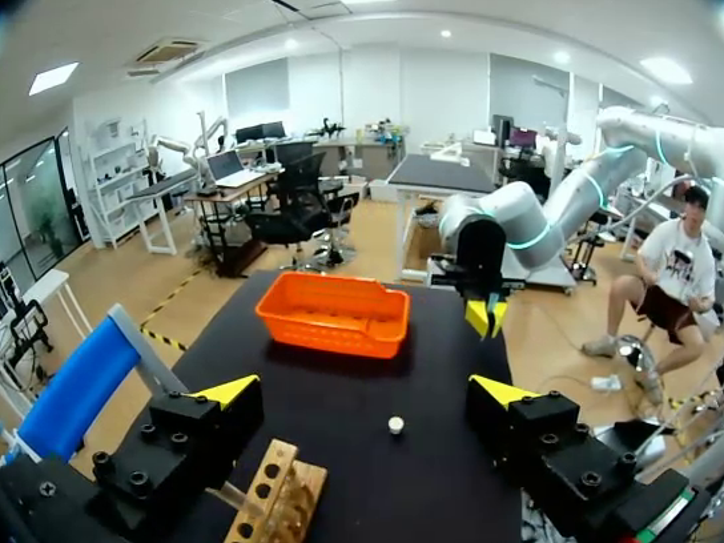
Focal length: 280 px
Is the spot at pixel (571, 208) less than 1 m from the camera? True or false?
true
Is the spot at pixel (252, 453) less than 0.66 m from the camera? True or false?
true
Is the spot at pixel (382, 91) less than 7 m from the camera? True or false?
true
